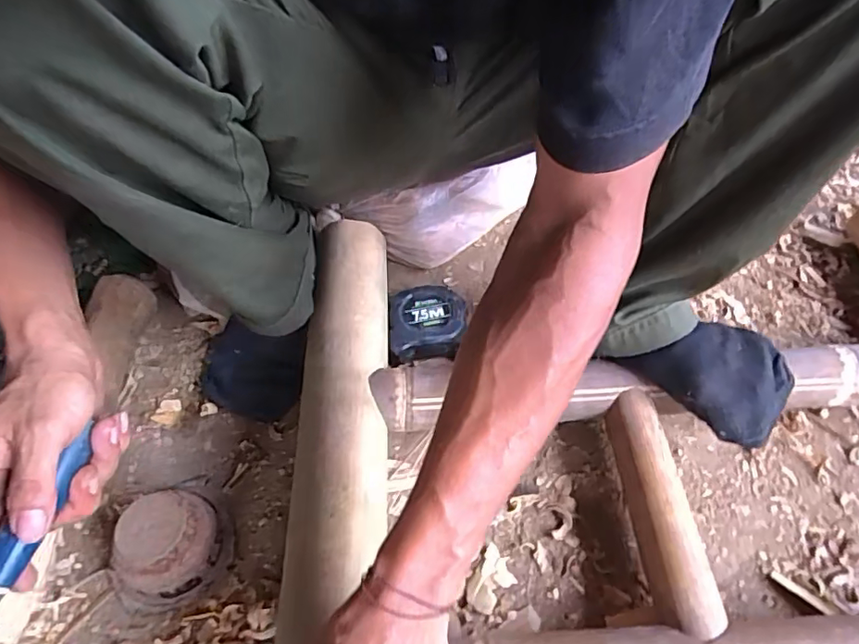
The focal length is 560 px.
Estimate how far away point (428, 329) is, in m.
0.570
